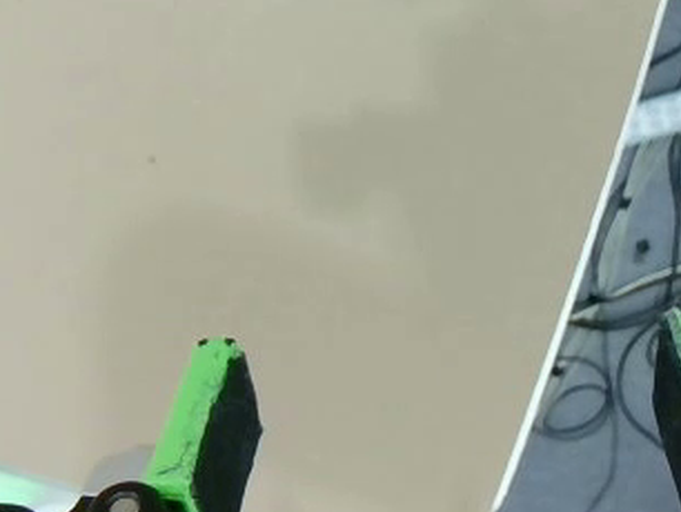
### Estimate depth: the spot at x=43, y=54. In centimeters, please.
Roughly 31.7 cm from the viewpoint.

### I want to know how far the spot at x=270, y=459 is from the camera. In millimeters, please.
Close to 399 mm.

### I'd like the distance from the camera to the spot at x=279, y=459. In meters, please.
About 0.399 m.

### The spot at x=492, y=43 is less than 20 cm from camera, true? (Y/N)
N.

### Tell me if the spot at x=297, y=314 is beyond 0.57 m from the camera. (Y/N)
N.

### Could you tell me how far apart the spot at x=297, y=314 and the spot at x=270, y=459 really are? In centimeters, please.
It's about 8.6 cm.

